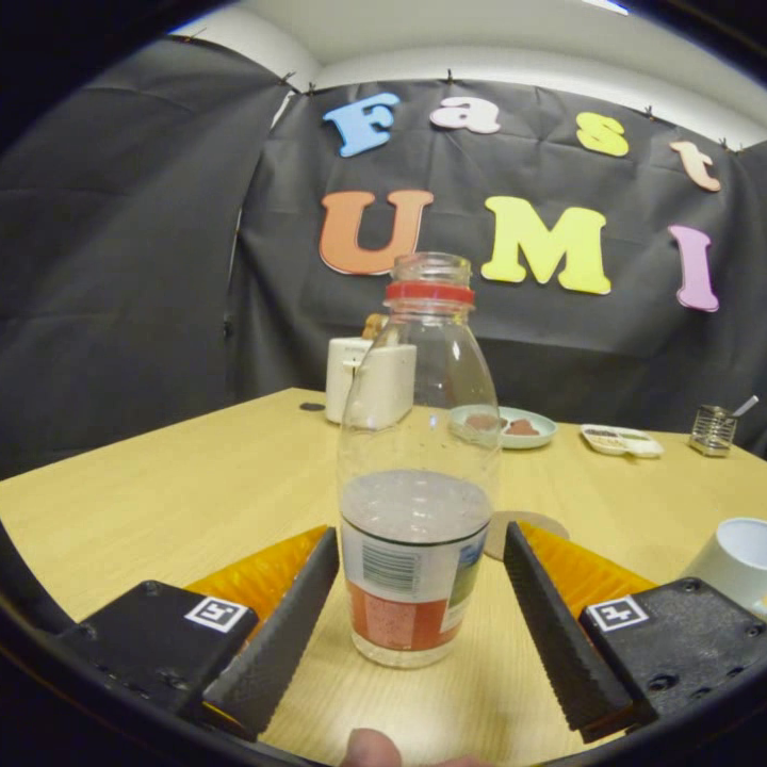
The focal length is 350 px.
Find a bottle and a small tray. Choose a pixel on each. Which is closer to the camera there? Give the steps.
Bottle: pixel (418, 459), depth ≈ 10.9 cm
Small tray: pixel (617, 440), depth ≈ 51.5 cm
Depths: 10.9 < 51.5
Answer: bottle
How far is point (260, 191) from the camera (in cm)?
76.7
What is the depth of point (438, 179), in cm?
74.5
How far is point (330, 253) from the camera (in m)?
0.792
